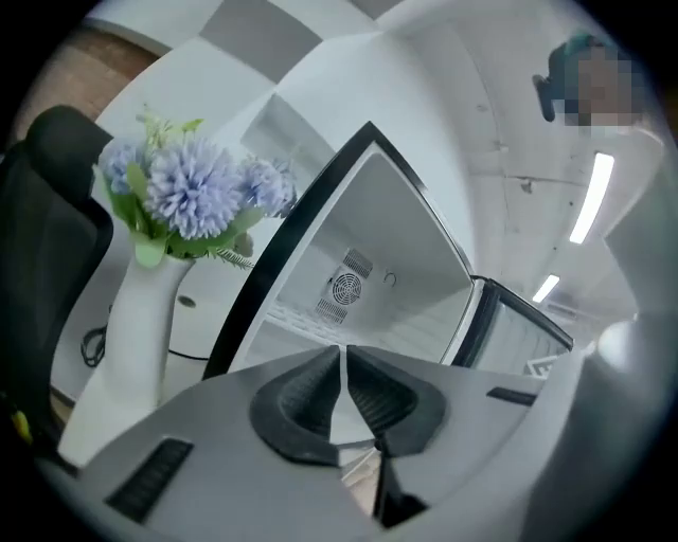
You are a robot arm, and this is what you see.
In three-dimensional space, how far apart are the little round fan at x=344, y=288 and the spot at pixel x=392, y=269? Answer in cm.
16.2
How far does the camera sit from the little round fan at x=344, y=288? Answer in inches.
15.9
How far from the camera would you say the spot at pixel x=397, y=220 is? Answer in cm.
25.9
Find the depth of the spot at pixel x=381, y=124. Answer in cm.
61.0
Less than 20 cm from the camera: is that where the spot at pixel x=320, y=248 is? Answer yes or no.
no
